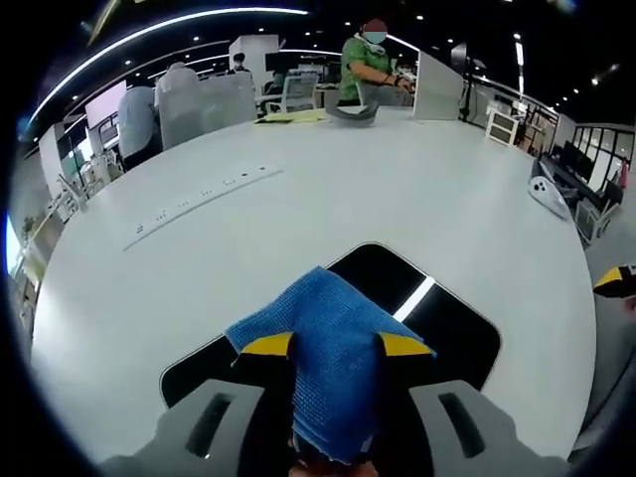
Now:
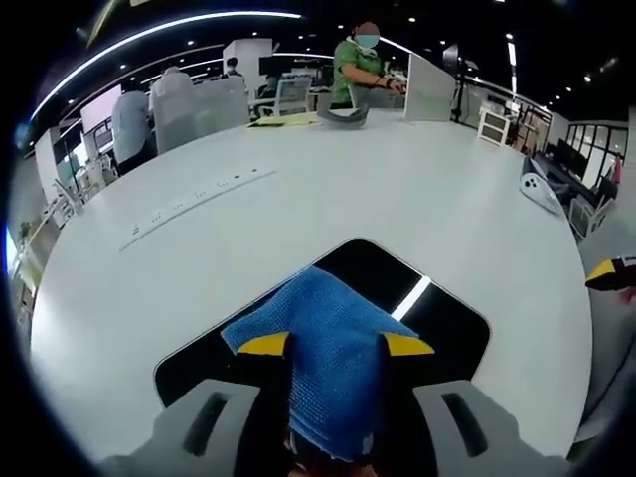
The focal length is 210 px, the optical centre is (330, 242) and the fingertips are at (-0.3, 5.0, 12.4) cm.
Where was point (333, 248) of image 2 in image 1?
[347, 253]
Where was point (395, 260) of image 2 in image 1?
[403, 263]
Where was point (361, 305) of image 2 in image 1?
[367, 308]
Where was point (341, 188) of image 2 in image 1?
[351, 188]
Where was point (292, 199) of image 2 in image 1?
[301, 199]
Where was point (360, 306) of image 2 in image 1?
[366, 309]
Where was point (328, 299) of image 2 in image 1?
[334, 300]
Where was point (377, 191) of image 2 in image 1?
[387, 191]
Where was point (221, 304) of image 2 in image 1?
[233, 311]
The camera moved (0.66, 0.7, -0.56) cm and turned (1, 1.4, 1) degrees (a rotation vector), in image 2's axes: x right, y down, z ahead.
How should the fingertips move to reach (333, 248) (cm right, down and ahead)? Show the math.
In image 1: (347, 253)
Lens distortion: small
Corrected for the turn = (347, 253) rotated by (-1, -1.4, -1) degrees = (342, 256)
Shift in x = 342 - 333 = 9 px, too small to triangulate
Depth ~ 19.2 cm
Right of the camera = (x - centre x) * depth / focal length = (333 - 330) * 19.2 / 210 = 0.3 cm
Down from the camera = (y - centre y) * depth / focal length = (248 - 242) * 19.2 / 210 = 0.5 cm
Offset = (right, down, depth) - fingertips = (0.3, 0.5, 19.2) - (-0.3, 5.0, 12.4) = (0.6, -4.5, 6.8) cm
Between the fingers? no
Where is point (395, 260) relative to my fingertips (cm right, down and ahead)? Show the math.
In image 1: (403, 263)
Lens distortion: small
Corrected for the turn = (403, 263) rotated by (-1, -1.4, -1) degrees = (398, 265)
Shift in y = 265 - 260 = 5 px, too small to triangulate
Depth ~ 18.3 cm
Right of the camera ~ 5.8 cm
Down from the camera ~ 1.7 cm
Offset = (right, down, depth) - fingertips = (5.8, 1.7, 18.3) - (-0.3, 5.0, 12.4) = (6.1, -3.3, 5.9) cm
Between the fingers? no
